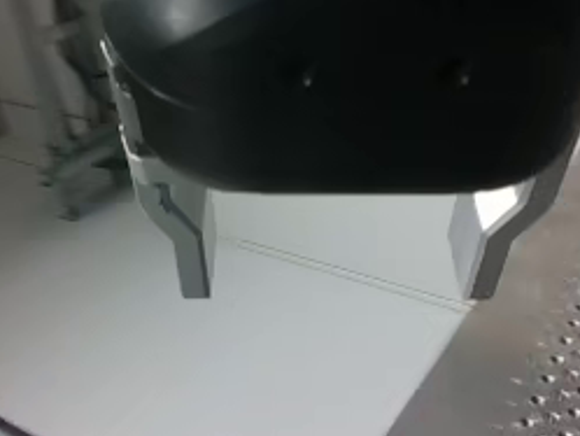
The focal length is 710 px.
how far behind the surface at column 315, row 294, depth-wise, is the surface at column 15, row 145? ~0.91 metres
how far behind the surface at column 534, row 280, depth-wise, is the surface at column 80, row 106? ~1.60 metres
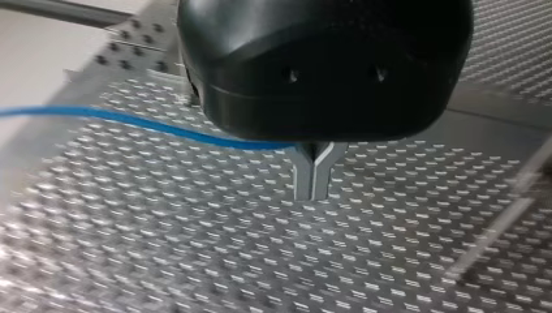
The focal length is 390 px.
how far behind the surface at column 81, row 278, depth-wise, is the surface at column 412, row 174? ~0.11 metres
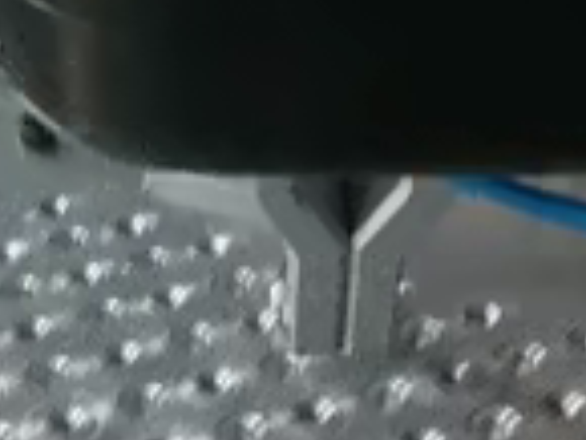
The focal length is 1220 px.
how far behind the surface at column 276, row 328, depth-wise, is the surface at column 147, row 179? ~0.05 metres
